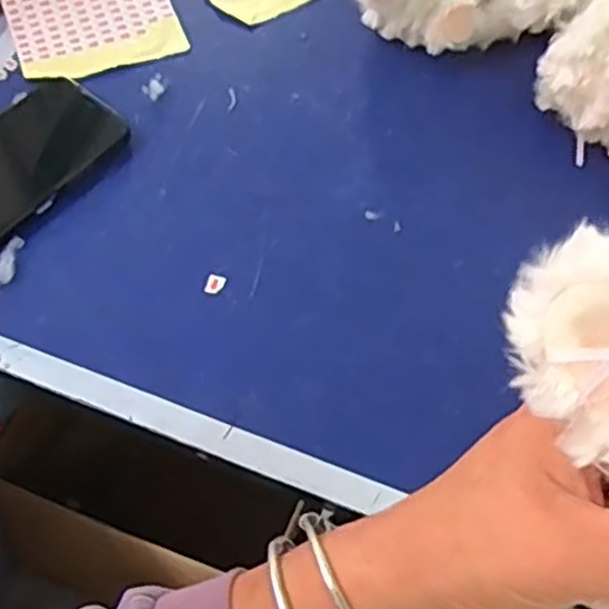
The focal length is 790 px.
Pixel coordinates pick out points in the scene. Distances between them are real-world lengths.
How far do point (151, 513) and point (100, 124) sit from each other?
0.628 metres

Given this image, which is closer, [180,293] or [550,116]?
[180,293]

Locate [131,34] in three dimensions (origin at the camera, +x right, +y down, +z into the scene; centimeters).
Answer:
(-13.0, -20.0, 59.7)

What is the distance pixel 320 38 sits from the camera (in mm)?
592

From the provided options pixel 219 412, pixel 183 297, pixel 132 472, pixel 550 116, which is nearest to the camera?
pixel 219 412

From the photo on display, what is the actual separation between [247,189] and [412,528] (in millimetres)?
305

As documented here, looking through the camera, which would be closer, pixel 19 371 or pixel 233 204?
pixel 19 371

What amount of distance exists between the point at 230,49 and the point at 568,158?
25.1 centimetres

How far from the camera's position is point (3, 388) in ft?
2.195

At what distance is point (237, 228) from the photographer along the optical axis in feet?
1.678

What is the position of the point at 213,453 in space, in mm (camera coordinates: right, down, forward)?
(-51, 83, 432)

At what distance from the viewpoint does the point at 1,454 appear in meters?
0.711

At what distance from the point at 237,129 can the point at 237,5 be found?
121 mm

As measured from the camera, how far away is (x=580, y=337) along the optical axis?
230 millimetres

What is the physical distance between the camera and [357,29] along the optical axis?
594 mm

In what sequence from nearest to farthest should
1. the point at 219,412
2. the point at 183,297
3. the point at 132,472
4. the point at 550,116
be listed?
the point at 219,412 < the point at 183,297 < the point at 550,116 < the point at 132,472

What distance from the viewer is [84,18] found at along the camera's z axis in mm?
602

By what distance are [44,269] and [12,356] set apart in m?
0.061

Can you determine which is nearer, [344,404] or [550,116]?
[344,404]

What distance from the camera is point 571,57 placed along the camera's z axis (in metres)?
0.504

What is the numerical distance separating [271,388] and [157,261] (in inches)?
4.60

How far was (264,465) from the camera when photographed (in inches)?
16.96

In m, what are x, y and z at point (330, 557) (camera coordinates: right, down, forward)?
(0.010, 0.095, 0.292)
